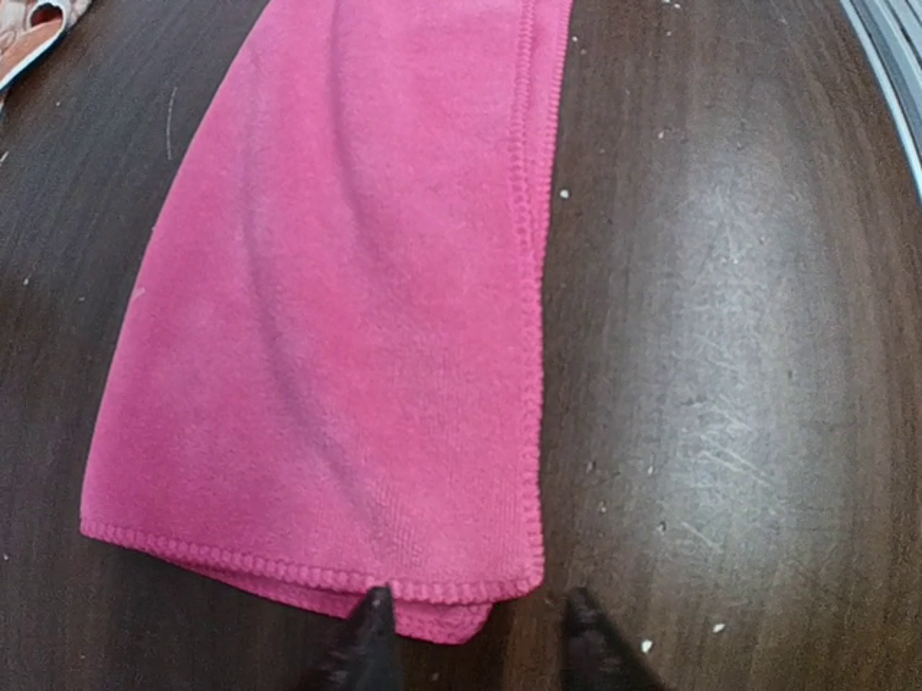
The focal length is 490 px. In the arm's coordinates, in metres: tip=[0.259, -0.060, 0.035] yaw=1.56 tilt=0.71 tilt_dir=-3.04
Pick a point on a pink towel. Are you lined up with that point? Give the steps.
Pink towel: at (319, 423)
Going straight down, the gripper lands at: (485, 595)
Gap right in the picture ≈ -0.044 m
Gap up in the picture ≈ 0.044 m
Picture right, in the arm's axes = (cos(yaw), sin(yaw)) = (cos(1.56), sin(1.56)) = (0.011, 1.000)
Picture up, in the arm's axes = (-sin(yaw), cos(yaw)) = (-1.000, 0.011)
Move = gap right · picture right + gap up · picture up = -0.044 · (0.011, 1.000) + 0.044 · (-1.000, 0.011) = (-0.044, -0.044) m
Target = tip + move = (0.259, -0.060) + (-0.044, -0.044) = (0.215, -0.104) m
Distance to move = √((-0.044)² + (-0.044)²) = 0.062 m
Lined up (within 0.02 m)? 0.062 ≥ 0.02, so no
